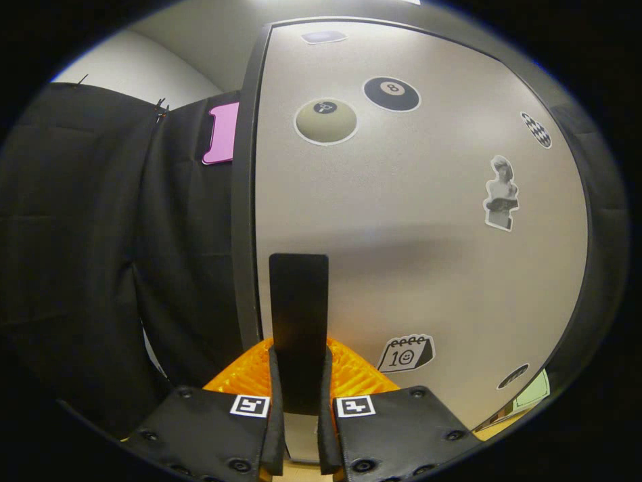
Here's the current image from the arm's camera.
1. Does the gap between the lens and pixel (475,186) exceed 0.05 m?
yep
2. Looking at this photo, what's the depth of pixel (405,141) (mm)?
130 mm
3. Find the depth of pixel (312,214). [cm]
14.0 cm
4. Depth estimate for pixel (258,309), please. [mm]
143 mm
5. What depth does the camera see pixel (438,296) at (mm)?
129 mm
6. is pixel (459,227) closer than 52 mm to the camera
nope
